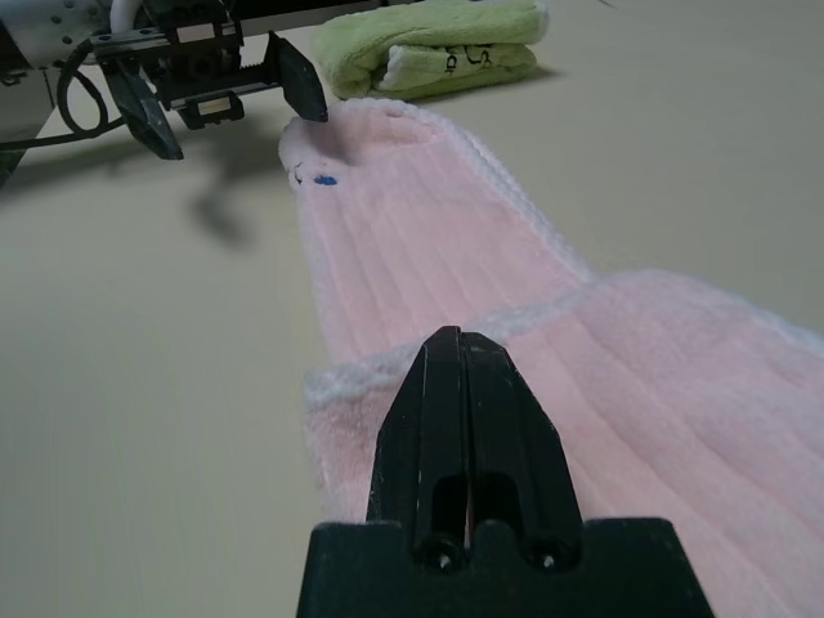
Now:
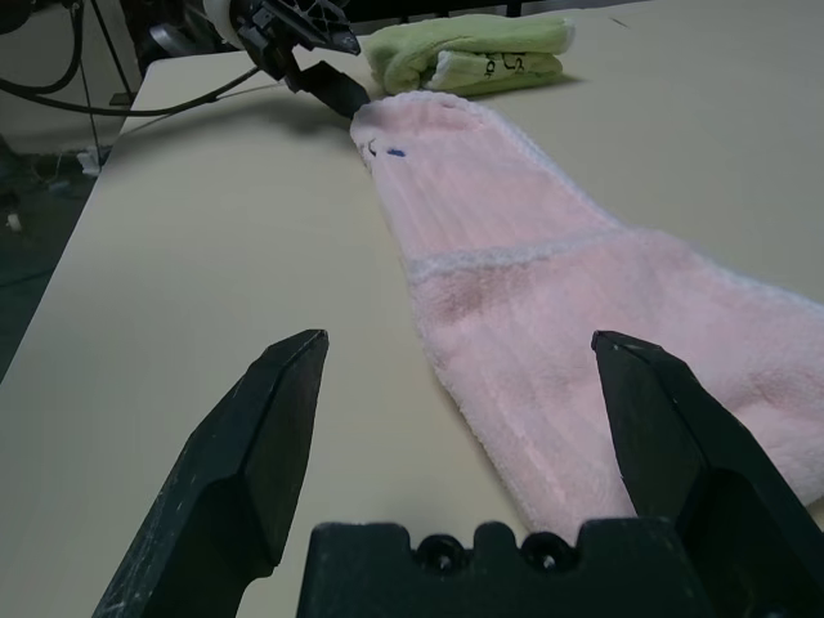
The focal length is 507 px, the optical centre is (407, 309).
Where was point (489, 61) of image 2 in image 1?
[450, 55]
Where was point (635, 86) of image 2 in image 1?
[620, 79]
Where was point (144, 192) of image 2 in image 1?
[25, 238]
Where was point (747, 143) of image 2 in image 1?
[749, 152]
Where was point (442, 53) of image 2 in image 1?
[393, 49]
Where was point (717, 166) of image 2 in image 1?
[714, 185]
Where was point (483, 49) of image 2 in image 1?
[442, 42]
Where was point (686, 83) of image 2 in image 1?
[679, 73]
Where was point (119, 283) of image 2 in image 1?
out of view
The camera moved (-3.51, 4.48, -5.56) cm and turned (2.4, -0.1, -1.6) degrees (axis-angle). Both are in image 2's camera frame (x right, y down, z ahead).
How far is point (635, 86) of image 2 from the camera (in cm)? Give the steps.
Match in image 1: (620, 79)
Lens distortion: small
With the camera's turn undone = (620, 79) rotated by (-2.4, 0.1, 1.6) degrees = (623, 110)
Shift in y = 110 − 86 = 24 px
Pixels from centre = 110 − 309 = -199 px
Depth = (focal length × move down − pixels from centre × move ahead) ÷ shift = (507 × 4.48 − (-199) × (-5.56)) ÷ 24 = (2271.36 − 1106.44) ÷ 24 = 1164.92 ÷ 24 = 48.5 cm
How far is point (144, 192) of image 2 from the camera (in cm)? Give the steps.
Match in image 1: (25, 238)
Lens distortion: small
With the camera's turn undone = (25, 238) rotated by (-2.4, 0.1, 1.6) degrees = (30, 249)
Shift in x = 30 − 144 = -114 px
Pixels from centre = 30 − 407 = -377 px
Depth = (focal length × move right − pixels from centre × move ahead) ÷ shift = (507 × (-3.51) − (-377) × (-5.56)) ÷ (-114) = (-1779.57 − 2096.12) ÷ (-114) = -3875.69 ÷ (-114) = 34.0 cm
